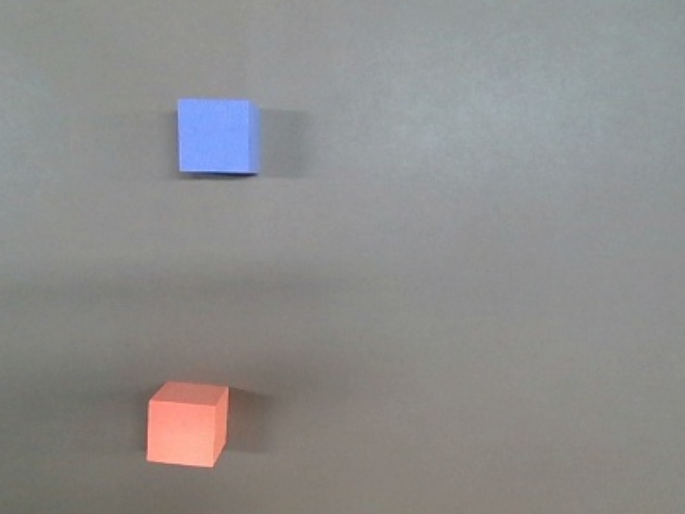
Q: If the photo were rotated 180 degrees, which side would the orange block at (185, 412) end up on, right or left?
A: Right
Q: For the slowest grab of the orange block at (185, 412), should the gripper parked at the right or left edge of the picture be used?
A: Right
